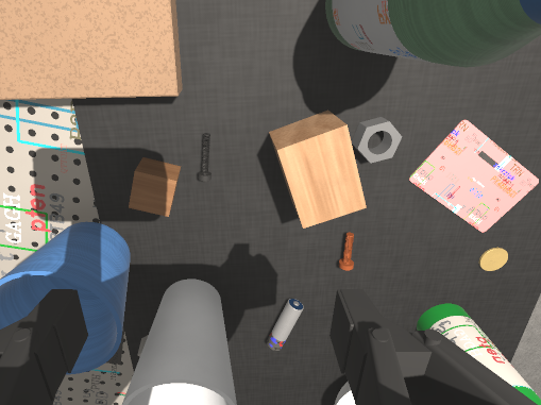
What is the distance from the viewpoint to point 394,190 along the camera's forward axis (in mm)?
282

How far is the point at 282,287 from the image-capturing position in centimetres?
31.0

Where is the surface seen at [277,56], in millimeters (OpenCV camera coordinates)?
(4, -92, 228)

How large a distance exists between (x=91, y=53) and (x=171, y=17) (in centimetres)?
4.8

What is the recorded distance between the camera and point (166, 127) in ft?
0.780

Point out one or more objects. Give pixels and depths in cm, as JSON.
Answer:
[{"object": "cup", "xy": [183, 358], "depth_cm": 21.3}, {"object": "block", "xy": [319, 168], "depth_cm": 22.1}, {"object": "cube", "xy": [154, 186], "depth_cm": 22.7}, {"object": "nut", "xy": [384, 146], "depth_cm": 25.7}, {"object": "bolt", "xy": [205, 162], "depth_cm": 24.5}]

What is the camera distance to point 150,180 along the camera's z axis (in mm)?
224

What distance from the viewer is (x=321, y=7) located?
220 millimetres

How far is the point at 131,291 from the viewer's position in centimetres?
29.3

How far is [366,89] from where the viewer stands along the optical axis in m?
0.245

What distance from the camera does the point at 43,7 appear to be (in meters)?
0.175

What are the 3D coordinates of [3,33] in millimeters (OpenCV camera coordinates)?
(-142, -90, 177)

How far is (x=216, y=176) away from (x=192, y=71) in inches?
2.89
